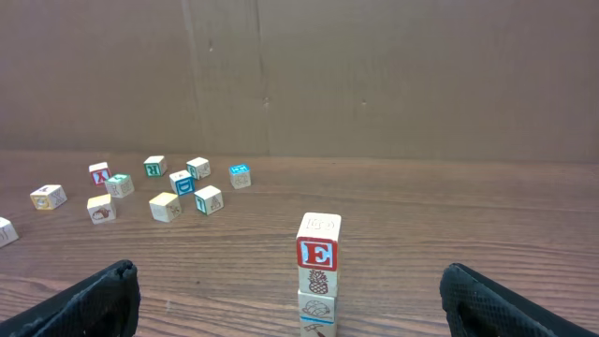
From this vantage point, how far off is the tower located at (318, 271)?
Answer: Around 0.229 m
From this vantage point, how far off is the spot at pixel (197, 279)?
Answer: Around 0.343 m
From this vantage point, how far off is the spot at pixel (250, 273)?
Answer: Around 0.346 m
From this vantage point, how far off is the spot at pixel (242, 314)?
Answer: Around 0.297 m
From this vantage point, how far off is the spot at pixel (142, 79)?
Answer: Around 0.646 m
From this vantage point, how far off is the spot at pixel (94, 100)?
Answer: Around 0.696 m
